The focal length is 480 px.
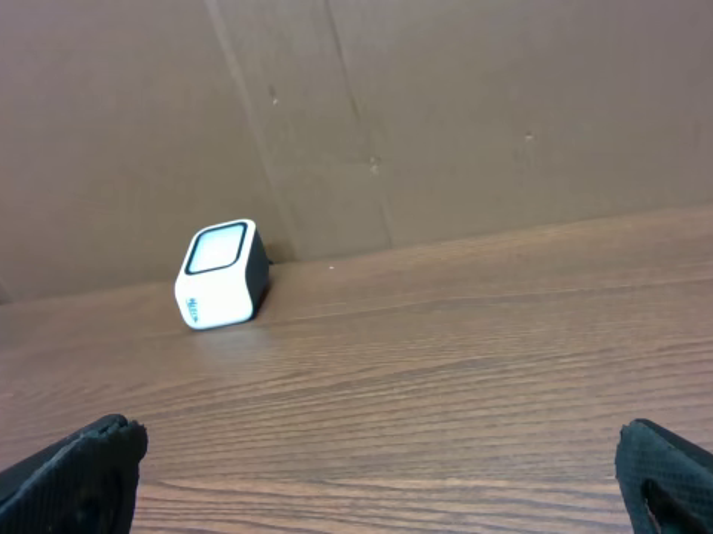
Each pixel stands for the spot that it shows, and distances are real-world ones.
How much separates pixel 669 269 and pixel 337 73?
0.416 meters

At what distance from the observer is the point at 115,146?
71.4 centimetres

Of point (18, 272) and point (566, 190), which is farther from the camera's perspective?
point (18, 272)

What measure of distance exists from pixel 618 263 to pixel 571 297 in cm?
7.4

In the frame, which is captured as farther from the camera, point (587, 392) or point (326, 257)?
point (326, 257)

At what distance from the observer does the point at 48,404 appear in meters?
0.535

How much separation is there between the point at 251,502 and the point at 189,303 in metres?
0.296

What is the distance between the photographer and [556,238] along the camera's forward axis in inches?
21.73

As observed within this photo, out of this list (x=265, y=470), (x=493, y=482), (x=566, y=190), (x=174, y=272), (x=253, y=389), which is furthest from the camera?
(x=174, y=272)

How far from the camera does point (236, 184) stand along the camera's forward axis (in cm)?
68.7

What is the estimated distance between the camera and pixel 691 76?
0.473 meters

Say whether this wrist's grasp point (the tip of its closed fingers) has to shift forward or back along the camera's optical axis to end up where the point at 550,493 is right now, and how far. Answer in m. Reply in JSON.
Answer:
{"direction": "forward", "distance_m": 0.177}

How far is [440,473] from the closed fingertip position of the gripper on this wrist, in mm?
240

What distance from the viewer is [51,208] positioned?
0.811 metres

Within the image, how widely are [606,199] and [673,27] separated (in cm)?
18.9

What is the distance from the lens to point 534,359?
1.233 feet

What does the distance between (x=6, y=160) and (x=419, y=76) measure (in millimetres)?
668

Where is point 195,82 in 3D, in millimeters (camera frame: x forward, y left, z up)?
(629, 205, 237)

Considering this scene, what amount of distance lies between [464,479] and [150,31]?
2.035 feet

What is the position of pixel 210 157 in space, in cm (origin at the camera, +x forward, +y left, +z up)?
(67.8, 20.0, 15.1)

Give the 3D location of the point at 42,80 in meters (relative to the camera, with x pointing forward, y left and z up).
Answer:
(0.694, 0.435, 0.259)

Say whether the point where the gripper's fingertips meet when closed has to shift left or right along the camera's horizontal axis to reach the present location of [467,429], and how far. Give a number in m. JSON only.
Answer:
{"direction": "right", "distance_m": 0.072}

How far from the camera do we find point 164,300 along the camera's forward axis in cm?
71.8

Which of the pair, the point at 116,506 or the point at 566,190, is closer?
the point at 116,506

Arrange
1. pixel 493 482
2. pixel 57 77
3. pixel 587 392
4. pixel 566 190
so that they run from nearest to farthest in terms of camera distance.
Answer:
pixel 493 482 → pixel 587 392 → pixel 566 190 → pixel 57 77

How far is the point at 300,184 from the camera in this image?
658 mm

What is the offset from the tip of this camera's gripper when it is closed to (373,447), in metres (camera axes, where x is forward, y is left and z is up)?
(0.249, -0.006, -0.094)
